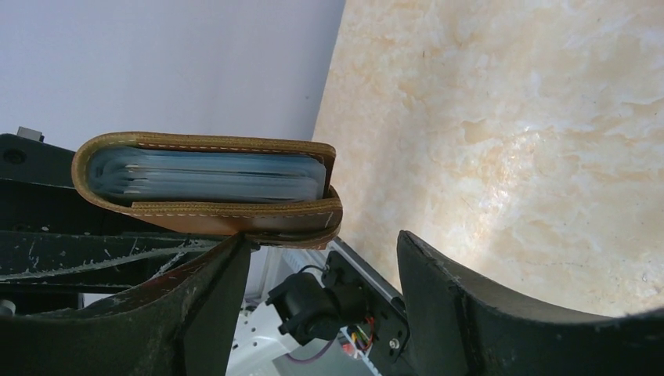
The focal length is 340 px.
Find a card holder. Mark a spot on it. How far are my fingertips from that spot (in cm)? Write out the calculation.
Where the fingertips would meet: at (323, 237), depth ≈ 14.9 cm
Card holder: at (289, 222), depth ≈ 11.0 cm
Ahead = object depth − fingertip depth = 11.0 − 14.9 = -3.9 cm
Right of the fingertips ≈ -1.0 cm
Down from the fingertips ≈ -1.0 cm
Straight-line distance = √(ahead² + right² + down²) = √((-3.9)² + (-1.0)² + (-1.0)²) = 4.1 cm
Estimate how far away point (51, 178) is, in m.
0.156
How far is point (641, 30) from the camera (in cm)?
27.5
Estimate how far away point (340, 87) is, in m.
0.594
